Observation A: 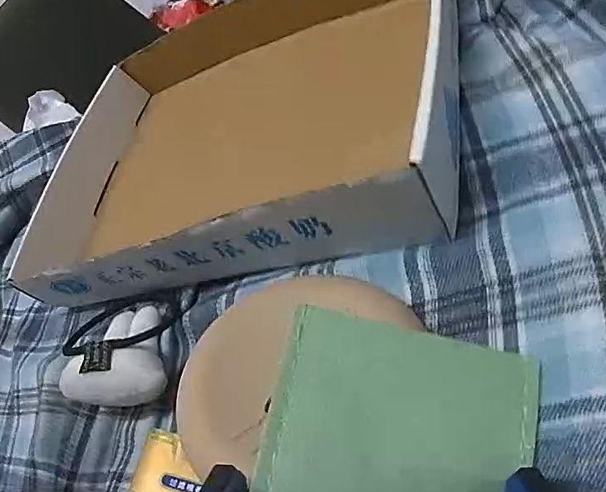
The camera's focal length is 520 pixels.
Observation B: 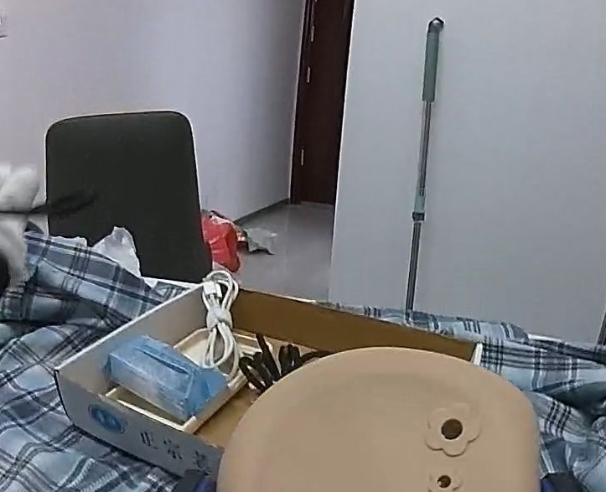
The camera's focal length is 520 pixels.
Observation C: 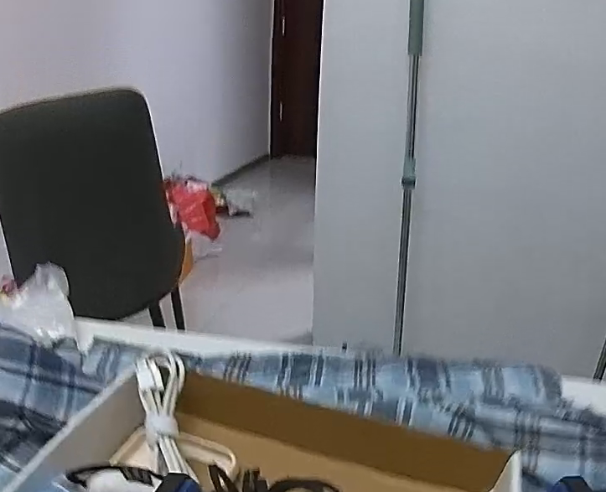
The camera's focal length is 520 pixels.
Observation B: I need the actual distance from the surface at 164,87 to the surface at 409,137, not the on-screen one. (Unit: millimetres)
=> 1714 mm.
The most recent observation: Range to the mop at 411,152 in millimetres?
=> 1248 mm.
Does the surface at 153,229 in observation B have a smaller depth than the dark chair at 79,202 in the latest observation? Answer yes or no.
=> No.
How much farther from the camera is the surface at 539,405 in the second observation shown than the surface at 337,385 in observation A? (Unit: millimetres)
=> 209 mm.
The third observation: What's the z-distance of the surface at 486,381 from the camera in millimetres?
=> 368 mm.
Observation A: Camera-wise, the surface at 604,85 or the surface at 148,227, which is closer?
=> The surface at 604,85.
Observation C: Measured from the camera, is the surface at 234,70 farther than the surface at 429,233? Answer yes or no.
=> Yes.
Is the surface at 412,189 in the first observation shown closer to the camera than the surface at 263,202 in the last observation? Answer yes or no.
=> Yes.
